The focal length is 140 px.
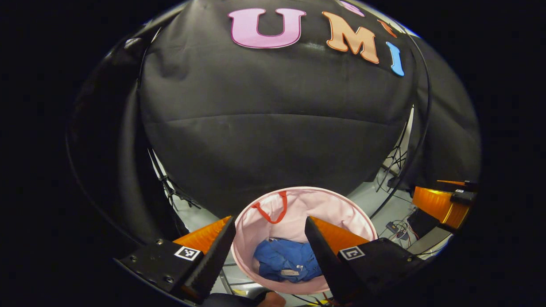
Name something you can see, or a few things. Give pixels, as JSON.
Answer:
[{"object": "crumpled blue cloth garment", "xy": [286, 265]}]

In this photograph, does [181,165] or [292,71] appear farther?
[181,165]

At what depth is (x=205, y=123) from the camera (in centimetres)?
44.3

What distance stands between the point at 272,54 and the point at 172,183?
2.389ft

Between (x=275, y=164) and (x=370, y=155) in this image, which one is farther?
(x=370, y=155)

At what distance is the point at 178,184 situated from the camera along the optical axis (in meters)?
0.534

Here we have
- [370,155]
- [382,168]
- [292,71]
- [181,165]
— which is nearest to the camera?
[292,71]

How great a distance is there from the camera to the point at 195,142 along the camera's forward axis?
465mm

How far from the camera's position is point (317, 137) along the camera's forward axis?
21.47 inches

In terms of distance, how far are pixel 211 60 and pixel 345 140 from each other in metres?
0.646

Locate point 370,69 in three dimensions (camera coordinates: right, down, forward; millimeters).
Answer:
(454, -447, 421)

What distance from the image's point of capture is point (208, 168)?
21.05 inches

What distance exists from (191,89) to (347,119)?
2.004 feet

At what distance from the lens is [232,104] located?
17.38 inches

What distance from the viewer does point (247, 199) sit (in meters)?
0.671

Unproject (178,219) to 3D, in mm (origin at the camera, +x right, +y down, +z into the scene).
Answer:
(-473, 374, 519)

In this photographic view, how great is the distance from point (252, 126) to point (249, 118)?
0.035 m

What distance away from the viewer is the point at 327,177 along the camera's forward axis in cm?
67.5
